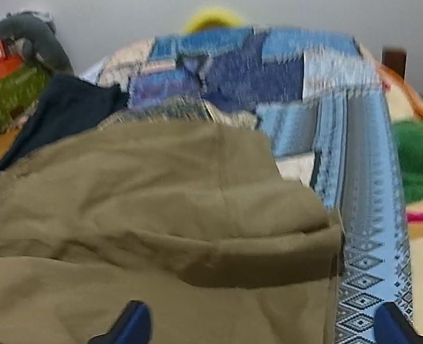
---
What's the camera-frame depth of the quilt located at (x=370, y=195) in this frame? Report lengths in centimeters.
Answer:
23.5
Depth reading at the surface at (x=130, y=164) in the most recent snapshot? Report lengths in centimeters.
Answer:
28.8
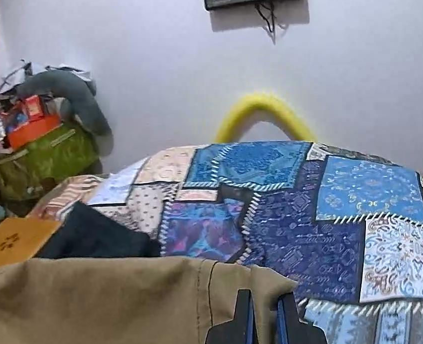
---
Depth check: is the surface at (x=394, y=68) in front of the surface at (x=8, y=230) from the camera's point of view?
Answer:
No
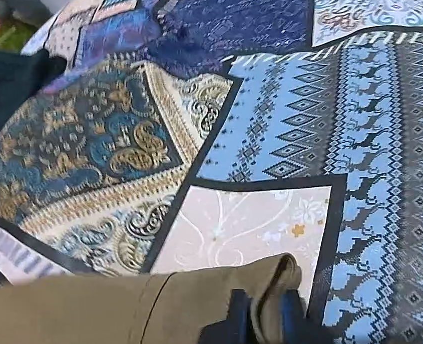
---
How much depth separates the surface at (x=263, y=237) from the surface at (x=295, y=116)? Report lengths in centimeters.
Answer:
4.9
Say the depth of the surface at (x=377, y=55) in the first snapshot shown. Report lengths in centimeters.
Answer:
129.7
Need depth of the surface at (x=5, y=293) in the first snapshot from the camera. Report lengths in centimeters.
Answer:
16.4
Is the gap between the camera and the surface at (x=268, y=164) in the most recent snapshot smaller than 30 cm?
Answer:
Yes
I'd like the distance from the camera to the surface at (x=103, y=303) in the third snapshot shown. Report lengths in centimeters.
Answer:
12.6
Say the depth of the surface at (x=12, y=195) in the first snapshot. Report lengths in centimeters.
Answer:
26.0
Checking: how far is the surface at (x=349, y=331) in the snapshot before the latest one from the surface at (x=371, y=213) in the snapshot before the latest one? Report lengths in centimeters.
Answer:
19.8
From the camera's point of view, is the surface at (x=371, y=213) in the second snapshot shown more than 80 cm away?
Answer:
No
